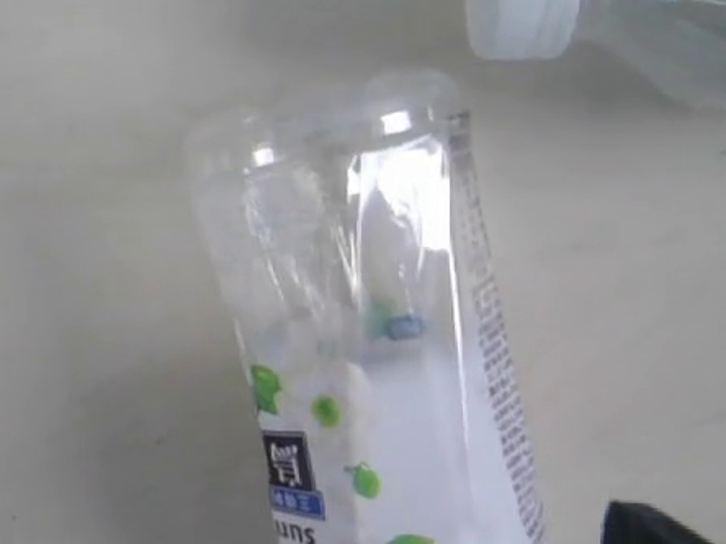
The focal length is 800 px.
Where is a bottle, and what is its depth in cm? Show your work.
Pixel: (337, 205)
Edge pixels: (267, 463), (521, 415)
Apparent size = sqrt((521 - 267)^2 + (463 - 415)^2) = 258 px
Real size ≈ 5.8 cm
Depth = focal length * real size / apparent size = 800 * 5.8 / 258 = 18.0 cm
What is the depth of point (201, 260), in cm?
22.1
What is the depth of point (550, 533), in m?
0.23
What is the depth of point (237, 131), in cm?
21.5
